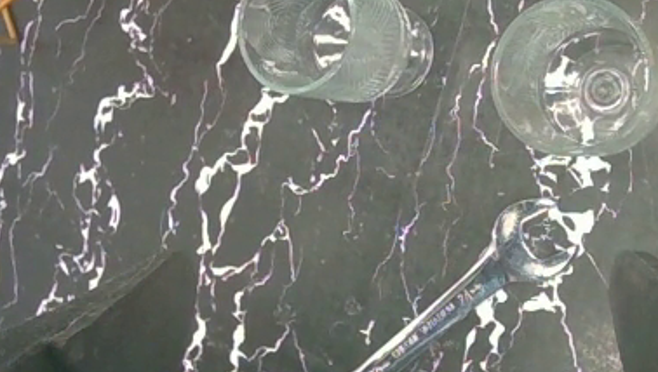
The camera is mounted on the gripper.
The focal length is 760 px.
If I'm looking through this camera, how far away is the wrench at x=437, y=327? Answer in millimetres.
458 millimetres, roughly.
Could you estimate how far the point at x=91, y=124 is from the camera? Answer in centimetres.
Somewhere near 59.9 centimetres.
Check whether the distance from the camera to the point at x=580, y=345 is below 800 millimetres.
yes
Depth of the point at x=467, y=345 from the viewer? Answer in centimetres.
Its depth is about 45.1 centimetres.
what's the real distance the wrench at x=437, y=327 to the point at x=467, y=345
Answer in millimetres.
Approximately 21 millimetres.
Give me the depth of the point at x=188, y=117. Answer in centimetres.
It's 55.1 centimetres away.
